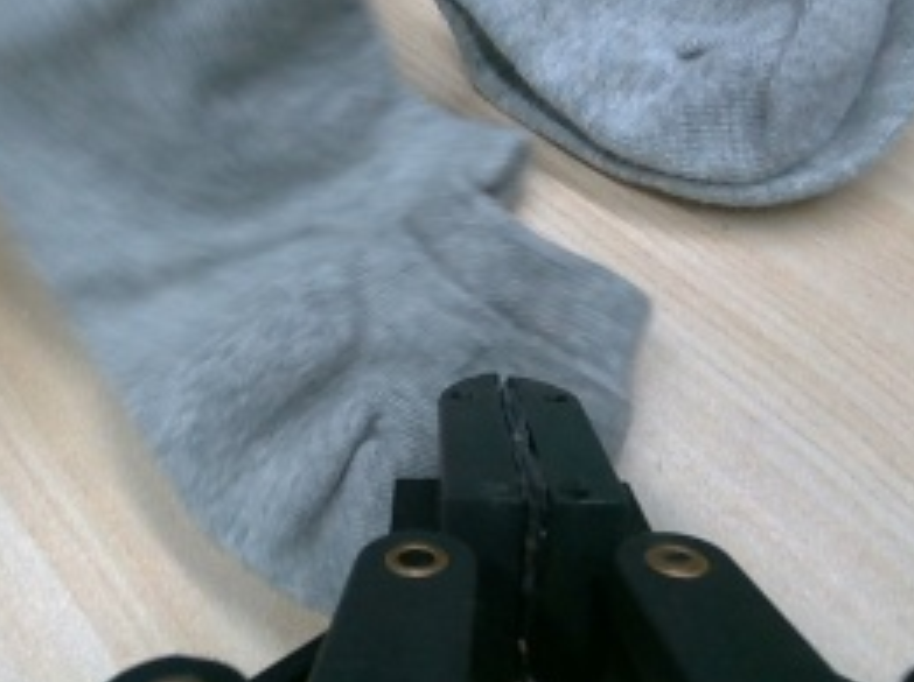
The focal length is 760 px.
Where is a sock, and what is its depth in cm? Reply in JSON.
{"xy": [292, 264], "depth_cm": 11.6}
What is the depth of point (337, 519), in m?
0.095
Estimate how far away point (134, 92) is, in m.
0.135
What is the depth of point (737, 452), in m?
0.116
